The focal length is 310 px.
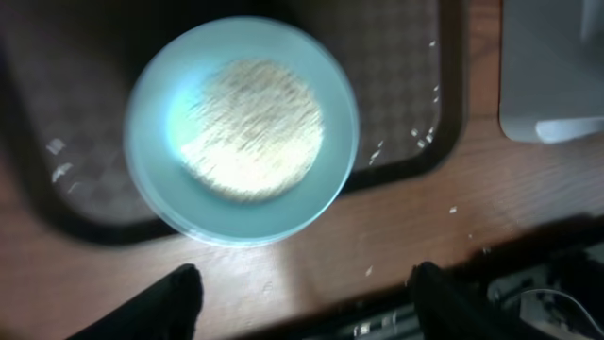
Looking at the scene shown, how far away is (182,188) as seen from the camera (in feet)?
0.576

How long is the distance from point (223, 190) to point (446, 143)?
175 mm

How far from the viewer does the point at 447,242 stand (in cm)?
28.3

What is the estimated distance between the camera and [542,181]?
299 millimetres

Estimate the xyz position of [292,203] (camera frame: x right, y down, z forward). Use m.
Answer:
(-0.008, 0.021, 0.199)

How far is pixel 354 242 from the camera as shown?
0.835 ft

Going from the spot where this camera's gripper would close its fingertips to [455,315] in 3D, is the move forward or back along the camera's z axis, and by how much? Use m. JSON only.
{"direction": "back", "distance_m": 0.024}

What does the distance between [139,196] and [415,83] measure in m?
0.211

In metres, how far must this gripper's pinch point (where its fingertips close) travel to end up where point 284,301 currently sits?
0.171

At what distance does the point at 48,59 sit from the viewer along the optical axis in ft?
0.546

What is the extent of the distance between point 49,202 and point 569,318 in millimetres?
428

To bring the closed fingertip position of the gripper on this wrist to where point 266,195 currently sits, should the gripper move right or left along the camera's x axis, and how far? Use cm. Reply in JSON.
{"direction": "left", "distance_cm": 2.4}

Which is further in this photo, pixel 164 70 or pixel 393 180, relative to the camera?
pixel 393 180

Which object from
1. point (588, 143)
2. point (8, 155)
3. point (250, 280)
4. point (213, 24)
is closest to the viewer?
point (213, 24)

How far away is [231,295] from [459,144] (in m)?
0.213

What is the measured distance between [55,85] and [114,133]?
38mm

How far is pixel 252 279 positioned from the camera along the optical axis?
0.777ft

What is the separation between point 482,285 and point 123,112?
0.328 meters

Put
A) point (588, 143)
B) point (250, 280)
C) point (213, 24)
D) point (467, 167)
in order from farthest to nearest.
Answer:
point (588, 143) > point (467, 167) > point (250, 280) > point (213, 24)

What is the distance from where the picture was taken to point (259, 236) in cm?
17.6

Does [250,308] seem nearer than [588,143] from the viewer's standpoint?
Yes

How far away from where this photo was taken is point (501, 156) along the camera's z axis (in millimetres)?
277

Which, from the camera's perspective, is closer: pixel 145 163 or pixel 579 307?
pixel 145 163

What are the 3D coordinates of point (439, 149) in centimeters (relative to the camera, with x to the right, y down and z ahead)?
(10.8, -1.7, 24.5)

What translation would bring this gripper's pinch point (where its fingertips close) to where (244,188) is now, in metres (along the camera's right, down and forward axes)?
(-0.038, -0.022, 0.105)

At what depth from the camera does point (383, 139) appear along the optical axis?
0.772ft

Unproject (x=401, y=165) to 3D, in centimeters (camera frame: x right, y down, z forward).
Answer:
(7.7, -0.4, 24.3)
